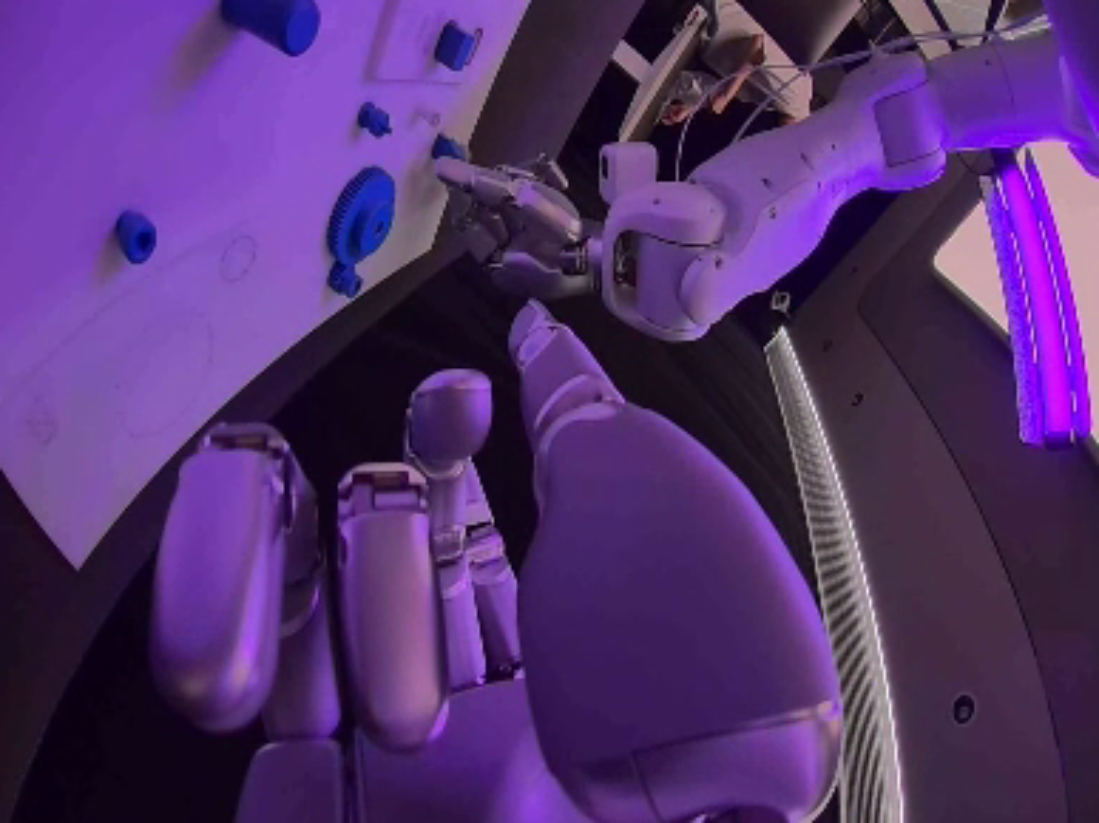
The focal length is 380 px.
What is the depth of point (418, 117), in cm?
22.7
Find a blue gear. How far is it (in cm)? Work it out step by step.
Location: (362, 214)
Opposite edges: (330, 281), (385, 172)
Apparent span = sqrt((385 - 330)^2 + (281 - 172)^2) = 122 px
True span: about 7.5 cm
Depth = focal length * true span / apparent span = 380 * 7.5 / 122 = 23.4 cm
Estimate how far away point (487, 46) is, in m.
0.230
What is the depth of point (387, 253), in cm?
31.4
